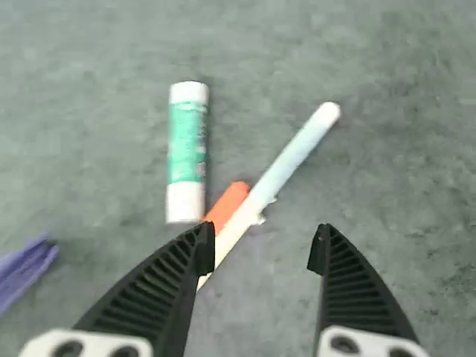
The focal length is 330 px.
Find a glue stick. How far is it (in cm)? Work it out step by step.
Position in the image: (189, 96)
Edges: (184, 221), (189, 81)
Size in the image = sqrt((189 - 184)**2 + (221 - 81)**2) = 140 px
True size ~ 8.8 cm
Distance from the camera = focal length * true size / size in the image = 330 * 8.8 / 140 = 20.7 cm
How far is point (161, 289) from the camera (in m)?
0.094
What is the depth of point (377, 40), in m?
0.206
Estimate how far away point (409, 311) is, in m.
0.176
